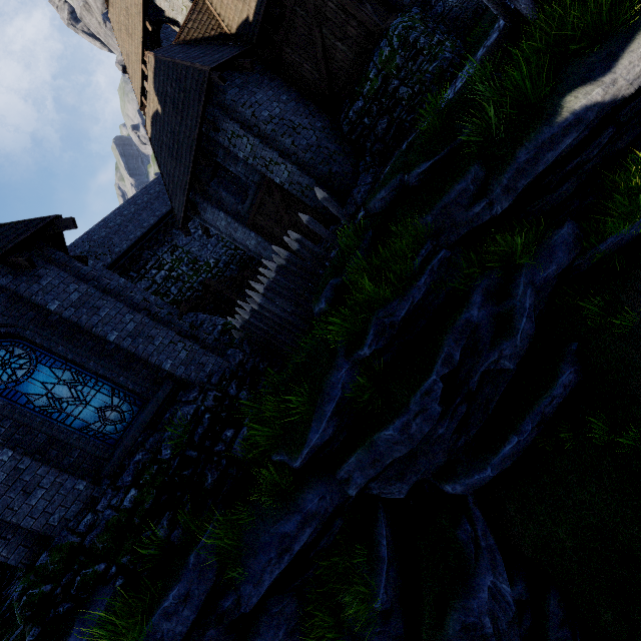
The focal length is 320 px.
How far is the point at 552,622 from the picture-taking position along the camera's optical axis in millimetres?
6254

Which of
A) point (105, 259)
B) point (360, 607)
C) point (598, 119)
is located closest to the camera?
point (598, 119)

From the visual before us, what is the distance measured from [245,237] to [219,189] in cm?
221

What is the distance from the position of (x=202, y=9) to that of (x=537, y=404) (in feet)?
55.4

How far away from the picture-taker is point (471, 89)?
727 cm

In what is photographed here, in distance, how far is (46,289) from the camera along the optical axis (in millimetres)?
7895

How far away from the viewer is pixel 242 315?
31.2 feet

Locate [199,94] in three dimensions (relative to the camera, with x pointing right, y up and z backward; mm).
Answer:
(-3789, 7091, -10062)

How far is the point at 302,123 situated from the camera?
11.3m

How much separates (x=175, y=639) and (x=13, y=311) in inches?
302

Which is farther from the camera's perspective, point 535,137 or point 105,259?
point 105,259

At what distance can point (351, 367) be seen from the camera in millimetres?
6266

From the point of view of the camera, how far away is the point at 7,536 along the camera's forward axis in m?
6.02

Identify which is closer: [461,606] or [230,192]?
[461,606]

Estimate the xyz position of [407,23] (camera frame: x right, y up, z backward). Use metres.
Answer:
(2.59, 8.89, -9.59)

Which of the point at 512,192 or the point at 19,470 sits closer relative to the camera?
the point at 512,192

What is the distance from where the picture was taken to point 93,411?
25.4 feet

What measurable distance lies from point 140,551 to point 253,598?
7.64ft

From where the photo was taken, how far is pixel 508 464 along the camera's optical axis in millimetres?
6254

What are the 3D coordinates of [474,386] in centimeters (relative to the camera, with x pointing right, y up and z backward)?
(281, -120, -586)

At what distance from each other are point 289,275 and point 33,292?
6267 millimetres

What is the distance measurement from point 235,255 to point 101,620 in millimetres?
23820

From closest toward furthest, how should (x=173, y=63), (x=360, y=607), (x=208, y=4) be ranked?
(x=360, y=607) → (x=173, y=63) → (x=208, y=4)
